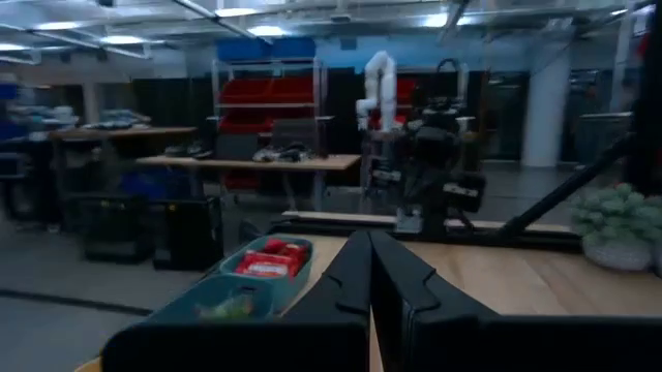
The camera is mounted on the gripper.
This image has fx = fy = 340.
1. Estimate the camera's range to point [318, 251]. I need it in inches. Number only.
26.8
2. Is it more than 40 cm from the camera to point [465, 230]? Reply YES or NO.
YES
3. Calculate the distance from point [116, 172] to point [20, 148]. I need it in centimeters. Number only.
90.0
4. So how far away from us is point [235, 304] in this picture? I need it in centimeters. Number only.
40.8
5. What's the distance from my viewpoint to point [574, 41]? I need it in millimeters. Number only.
4290
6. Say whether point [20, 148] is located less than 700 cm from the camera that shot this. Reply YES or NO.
YES
